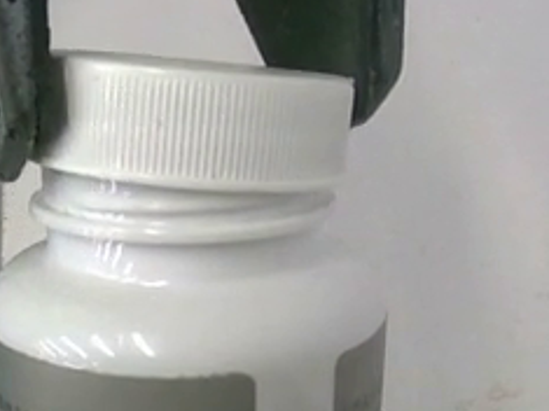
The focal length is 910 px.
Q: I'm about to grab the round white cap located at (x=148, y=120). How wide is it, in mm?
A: approx. 12 millimetres
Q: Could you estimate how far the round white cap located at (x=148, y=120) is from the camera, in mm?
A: approx. 93 millimetres
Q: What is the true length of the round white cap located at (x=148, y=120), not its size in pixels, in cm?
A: approx. 3.2 centimetres
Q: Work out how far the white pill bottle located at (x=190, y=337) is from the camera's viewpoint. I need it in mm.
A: approx. 96 millimetres
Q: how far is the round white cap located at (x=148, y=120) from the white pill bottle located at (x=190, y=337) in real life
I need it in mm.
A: approx. 23 millimetres
